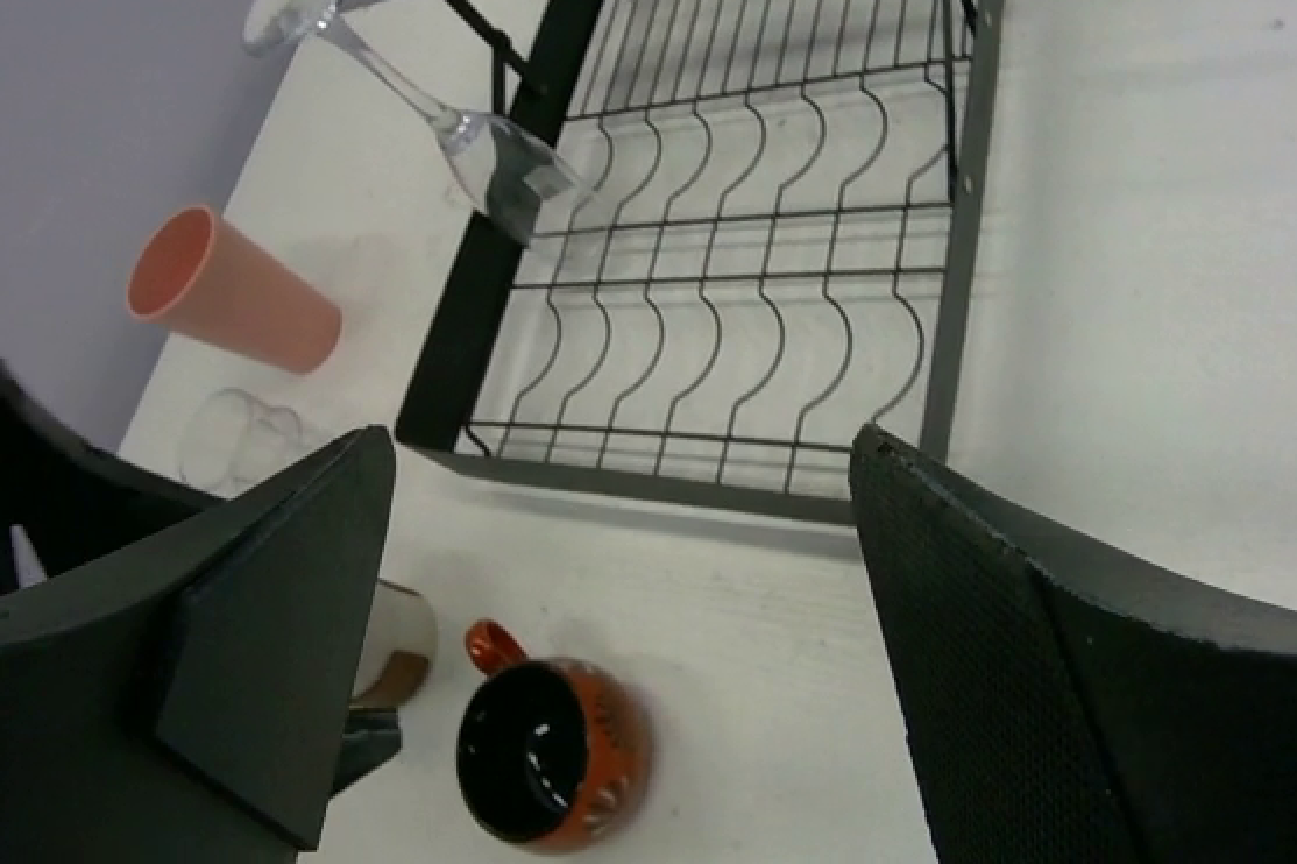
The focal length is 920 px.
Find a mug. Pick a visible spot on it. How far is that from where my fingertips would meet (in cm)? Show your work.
Where the fingertips would meet: at (615, 429), depth: about 14.9 cm
Mug: at (555, 737), depth: about 43.6 cm
Ahead = object depth - fingertip depth = 43.6 - 14.9 = 28.7 cm
Right of the fingertips: about -3.1 cm
Down from the fingertips: about 18.2 cm
Total distance = sqrt(ahead^2 + right^2 + down^2) = sqrt(28.7^2 + (-3.1)^2 + 18.2^2) = 34.1 cm
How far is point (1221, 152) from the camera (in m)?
0.412
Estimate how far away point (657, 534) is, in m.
0.476
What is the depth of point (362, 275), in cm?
70.3
